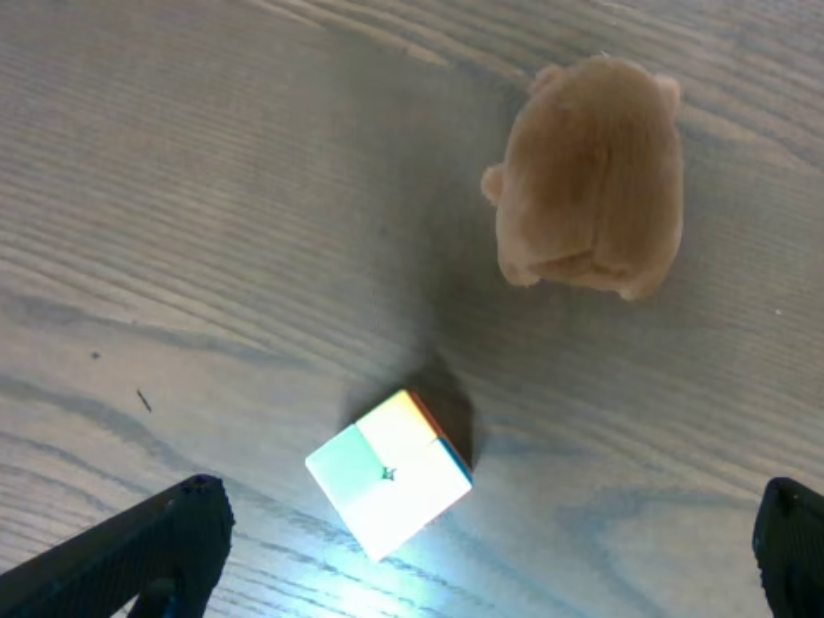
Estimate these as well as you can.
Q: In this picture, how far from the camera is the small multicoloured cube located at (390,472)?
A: About 22.3 centimeters
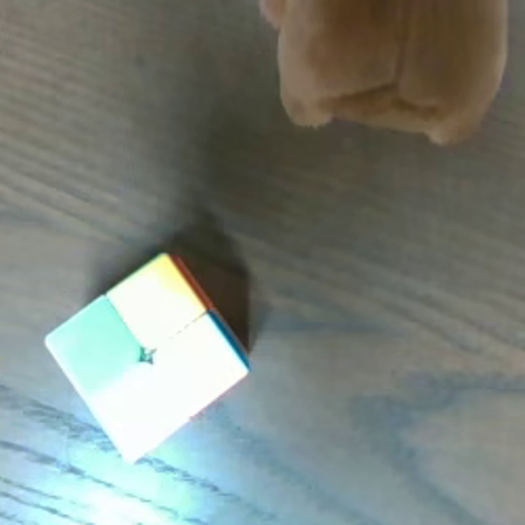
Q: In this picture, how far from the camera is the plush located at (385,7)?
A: About 22.3 centimeters
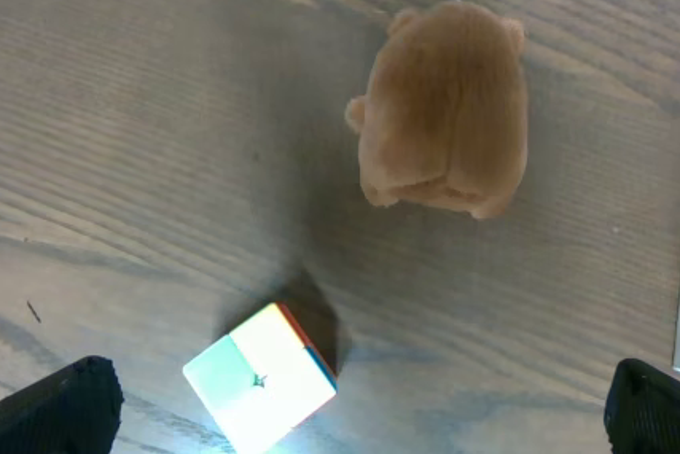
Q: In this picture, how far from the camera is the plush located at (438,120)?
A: About 23.1 centimeters
